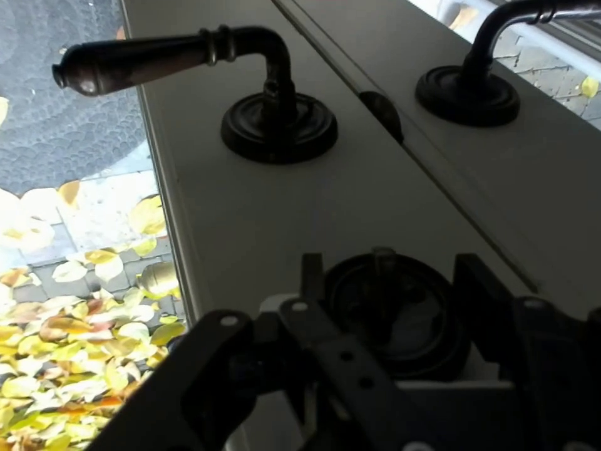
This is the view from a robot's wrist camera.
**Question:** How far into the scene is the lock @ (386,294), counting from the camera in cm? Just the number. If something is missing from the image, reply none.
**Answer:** 16.7

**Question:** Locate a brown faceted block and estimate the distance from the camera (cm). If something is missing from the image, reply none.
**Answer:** none

